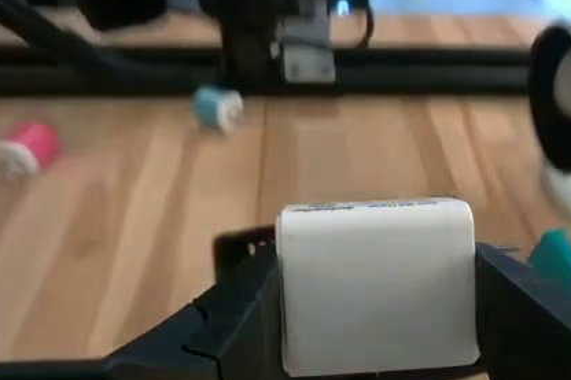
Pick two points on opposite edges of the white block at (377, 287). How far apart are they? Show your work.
True size ≈ 3.8 cm
Edge pixels: (373, 204), (382, 371)
Apparent size = √((382 − 373)² + (371 − 204)²) = 167 px
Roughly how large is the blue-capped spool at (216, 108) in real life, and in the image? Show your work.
True size ≈ 4.4 cm
Edge pixels: (193, 103), (241, 114)
Apparent size = √((241 − 193)² + (114 − 103)²) = 49 px
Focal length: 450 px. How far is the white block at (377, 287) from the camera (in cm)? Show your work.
Depth = focal length × true size ÷ apparent size = 450 × 3.8 ÷ 167 = 10.2 cm
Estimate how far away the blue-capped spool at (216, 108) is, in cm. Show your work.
Depth = focal length × true size ÷ apparent size = 450 × 4.4 ÷ 49 = 40.4 cm
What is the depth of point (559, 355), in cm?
6.6
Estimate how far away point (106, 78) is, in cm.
42.9
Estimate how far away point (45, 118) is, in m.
0.413
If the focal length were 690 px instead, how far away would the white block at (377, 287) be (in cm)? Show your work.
Depth = focal length × true size ÷ apparent size = 690 × 3.8 ÷ 167 = 15.7 cm
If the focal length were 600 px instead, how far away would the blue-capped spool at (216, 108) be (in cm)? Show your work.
Depth = focal length × true size ÷ apparent size = 600 × 4.4 ÷ 49 = 53.9 cm
